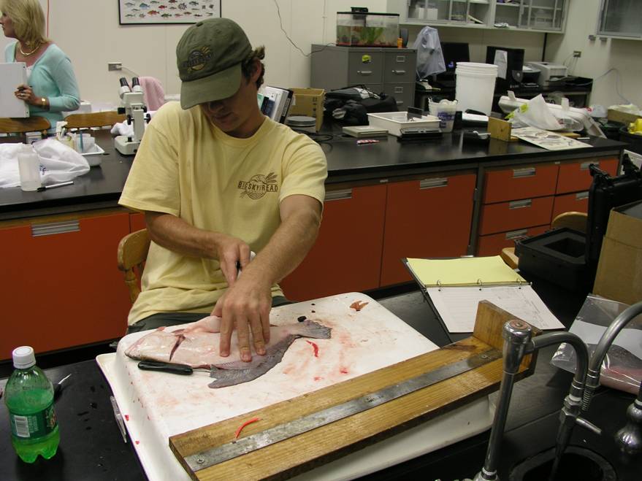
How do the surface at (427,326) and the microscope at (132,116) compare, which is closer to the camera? The surface at (427,326).
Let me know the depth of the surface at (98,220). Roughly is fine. About 355 centimetres.
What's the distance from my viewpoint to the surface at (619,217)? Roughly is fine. About 261 centimetres.
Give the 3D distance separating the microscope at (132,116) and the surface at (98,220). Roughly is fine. About 67 centimetres.
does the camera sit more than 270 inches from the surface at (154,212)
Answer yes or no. No.
